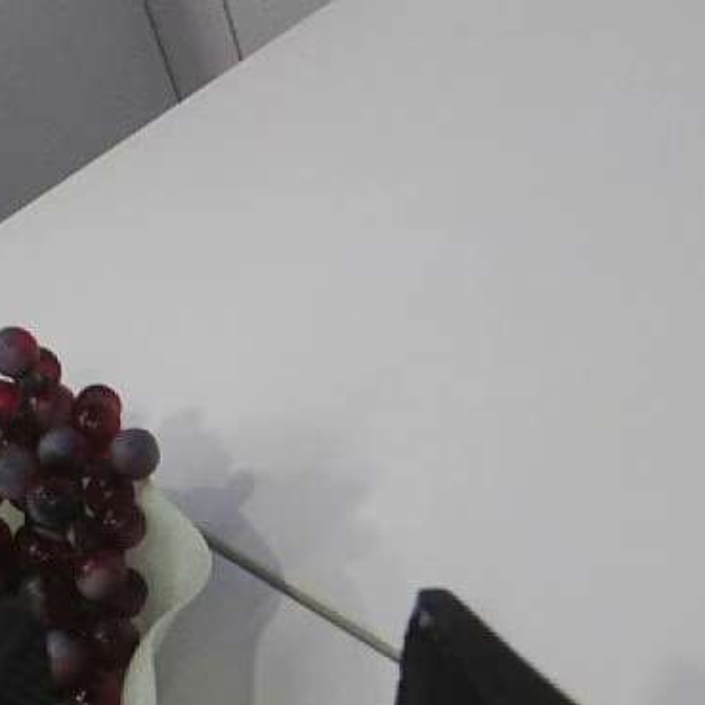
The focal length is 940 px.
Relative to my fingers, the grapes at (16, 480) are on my left.
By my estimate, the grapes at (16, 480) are 33 cm from the camera.
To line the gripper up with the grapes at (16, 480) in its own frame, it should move 7 cm to the left and 8 cm down.
